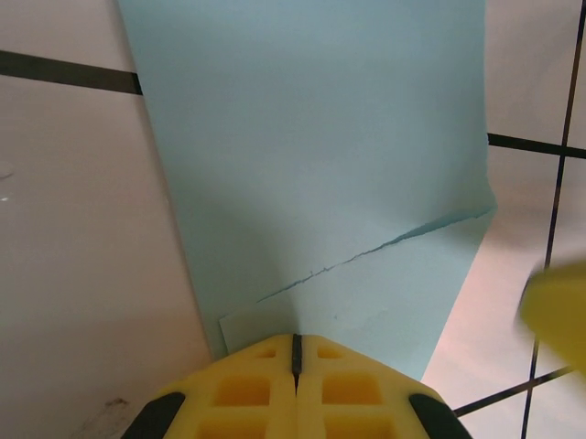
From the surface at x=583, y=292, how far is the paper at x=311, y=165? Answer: About 6.4 cm.
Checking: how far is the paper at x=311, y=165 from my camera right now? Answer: I'd say 9.1 cm.
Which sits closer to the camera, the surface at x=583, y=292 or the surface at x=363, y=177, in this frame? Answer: Going with the surface at x=583, y=292.
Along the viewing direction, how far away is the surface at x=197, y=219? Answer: The camera is 7.9 cm from the surface at x=197, y=219.
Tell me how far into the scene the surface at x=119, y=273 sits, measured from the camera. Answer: Somewhere near 7.3 cm.
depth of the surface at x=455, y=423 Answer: Roughly 5.6 cm.
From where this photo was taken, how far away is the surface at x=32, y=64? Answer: The camera is 6.2 cm from the surface at x=32, y=64.
